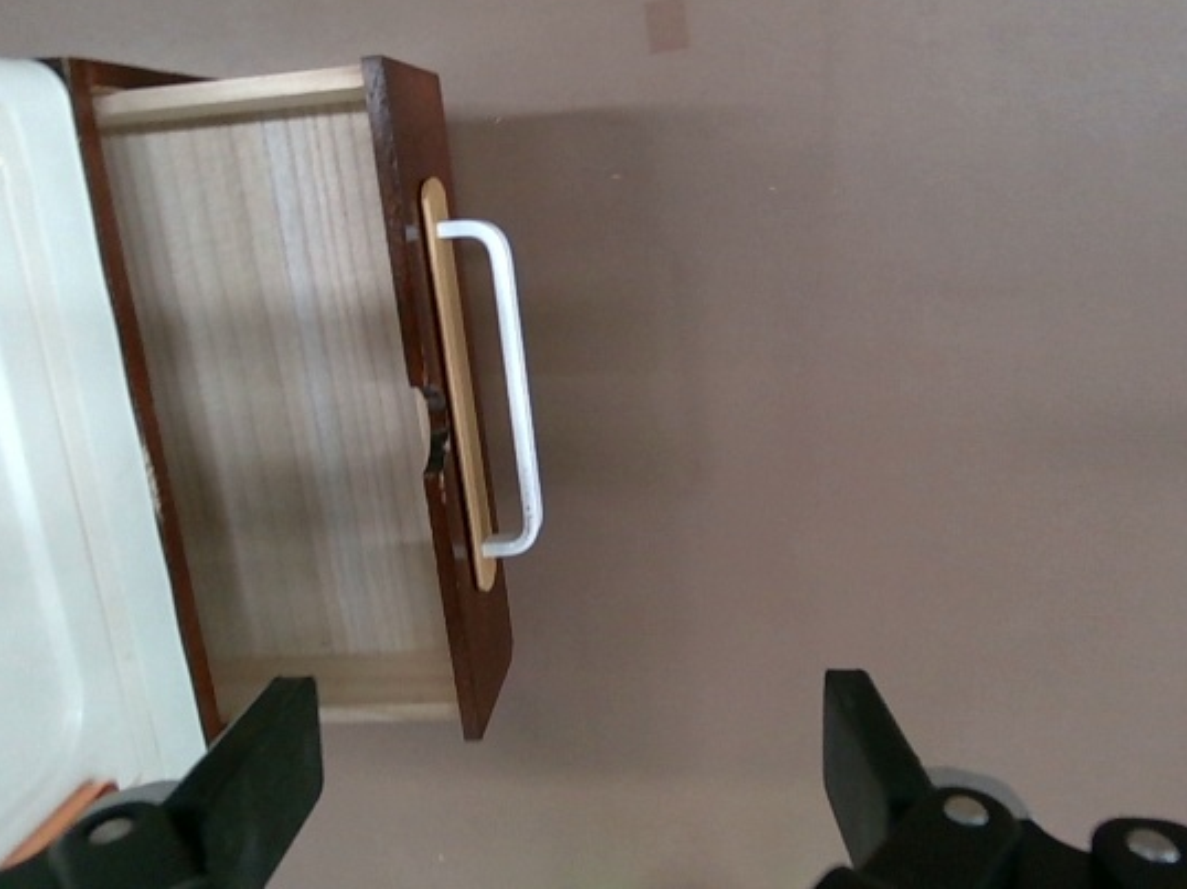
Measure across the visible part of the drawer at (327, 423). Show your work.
Physical size ≈ 32.3 cm
Opposite edges: (251, 77), (392, 717)
Size in the image = √((392 - 251)² + (717 - 77)²) = 655 px
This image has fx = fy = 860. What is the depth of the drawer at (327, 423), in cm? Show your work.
Depth = focal length · physical size / size in the image = 860 · 32.3 / 655 = 42.4 cm
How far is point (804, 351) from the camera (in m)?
0.54
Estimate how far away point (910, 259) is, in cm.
51.3
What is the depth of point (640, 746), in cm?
62.6
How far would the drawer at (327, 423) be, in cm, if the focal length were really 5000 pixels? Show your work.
Depth = focal length · physical size / size in the image = 5000 · 32.3 / 655 = 246.6 cm
